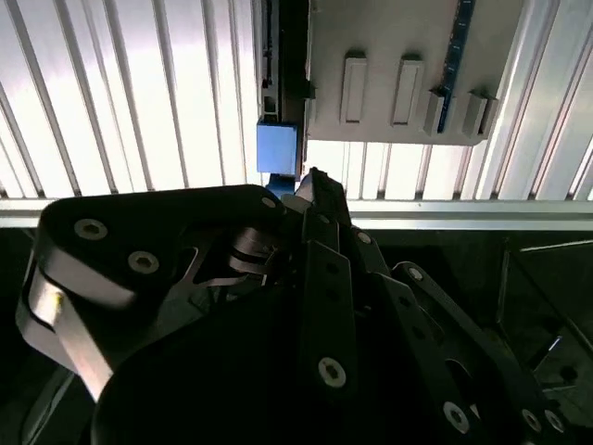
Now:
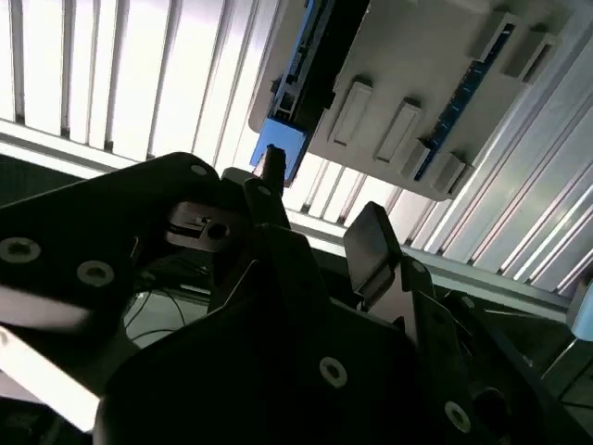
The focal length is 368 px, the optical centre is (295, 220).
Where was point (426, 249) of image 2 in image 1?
[478, 197]
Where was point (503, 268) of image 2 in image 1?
[572, 191]
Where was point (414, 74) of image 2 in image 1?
[404, 29]
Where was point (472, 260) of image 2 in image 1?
[532, 193]
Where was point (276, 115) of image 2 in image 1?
[265, 120]
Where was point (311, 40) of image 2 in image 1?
[271, 41]
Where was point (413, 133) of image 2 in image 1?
[422, 87]
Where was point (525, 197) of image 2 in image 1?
[571, 110]
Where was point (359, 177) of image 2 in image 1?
[384, 148]
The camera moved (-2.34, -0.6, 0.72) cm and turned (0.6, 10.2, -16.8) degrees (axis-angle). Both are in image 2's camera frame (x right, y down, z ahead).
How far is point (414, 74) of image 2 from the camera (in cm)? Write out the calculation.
Match in image 1: (404, 29)
Lens distortion: small
With the camera's turn undone = (404, 29) rotated by (-0.6, -10.2, 16.8) degrees = (383, 71)
Parallax in x = 383 - 414 = -31 px
Pixels from centre = 383 - 295 = 88 px
Depth = (focal length × move right - pixels from centre × move ahead) / parallax = (368 × (-2.34) - 88 × 0.72) / (-31) = (-861.12 - 63.36) / (-31) = -924.48 / (-31) = 29.8 cm
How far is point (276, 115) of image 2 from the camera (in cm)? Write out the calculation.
Match in image 1: (265, 120)
Lens distortion: small
With the camera's turn undone = (265, 120) rotated by (-0.6, -10.2, 16.8) degrees = (229, 108)
Parallax in x = 229 - 276 = -47 px
Pixels from centre = 229 - 295 = -66 px
Depth = (focal length × move right - pixels from centre × move ahead) / parallax = (368 × (-2.34) - (-66) × 0.72) / (-47) = (-861.12 - (-47.52)) / (-47) = -813.6 / (-47) = 17.3 cm
